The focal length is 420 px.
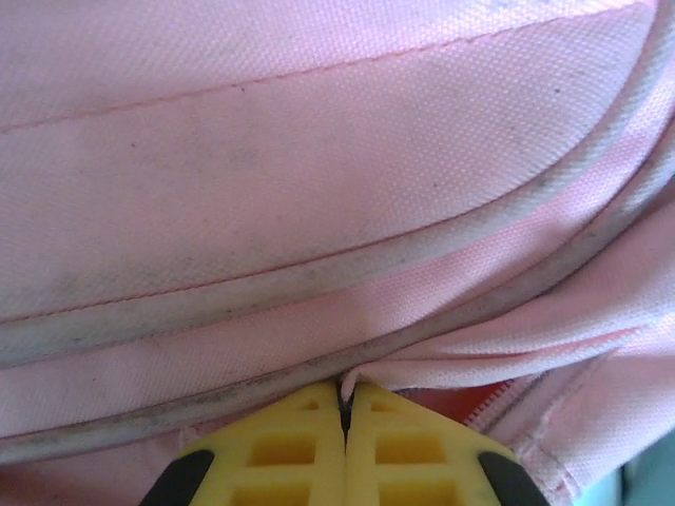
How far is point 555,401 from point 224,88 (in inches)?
3.67

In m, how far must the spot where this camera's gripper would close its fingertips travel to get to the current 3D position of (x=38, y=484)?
0.071

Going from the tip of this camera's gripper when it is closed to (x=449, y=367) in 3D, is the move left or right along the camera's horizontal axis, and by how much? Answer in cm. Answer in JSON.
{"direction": "right", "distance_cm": 2.2}

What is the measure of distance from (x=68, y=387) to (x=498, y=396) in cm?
9.2

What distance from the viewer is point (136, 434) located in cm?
8.5

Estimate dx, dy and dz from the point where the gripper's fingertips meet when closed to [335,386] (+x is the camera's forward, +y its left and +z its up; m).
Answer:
(-0.006, 0.001, 0.007)

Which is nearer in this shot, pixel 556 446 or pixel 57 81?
pixel 57 81

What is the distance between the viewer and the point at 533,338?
0.084 m

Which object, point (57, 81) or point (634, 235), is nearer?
point (57, 81)

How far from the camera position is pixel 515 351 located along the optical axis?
0.085 meters

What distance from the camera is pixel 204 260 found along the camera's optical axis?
0.076 meters

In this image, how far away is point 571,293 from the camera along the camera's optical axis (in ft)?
0.284

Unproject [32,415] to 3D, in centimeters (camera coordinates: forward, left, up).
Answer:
(8.4, 6.2, -3.3)

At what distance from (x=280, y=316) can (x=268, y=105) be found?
0.131 ft

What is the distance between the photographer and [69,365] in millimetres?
82

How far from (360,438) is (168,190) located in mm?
53

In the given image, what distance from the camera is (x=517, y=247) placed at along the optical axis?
85 millimetres

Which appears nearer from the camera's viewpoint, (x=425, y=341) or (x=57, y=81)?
(x=57, y=81)

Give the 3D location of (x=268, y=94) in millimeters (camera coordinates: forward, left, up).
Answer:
(72, 12, 28)

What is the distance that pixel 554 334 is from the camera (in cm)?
8.3

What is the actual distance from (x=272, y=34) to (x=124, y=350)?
0.065m

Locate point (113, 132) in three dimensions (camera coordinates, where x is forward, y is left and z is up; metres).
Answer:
(0.070, 0.037, 0.021)

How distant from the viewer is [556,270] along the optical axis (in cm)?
8.8

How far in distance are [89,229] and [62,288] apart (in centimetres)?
1.2
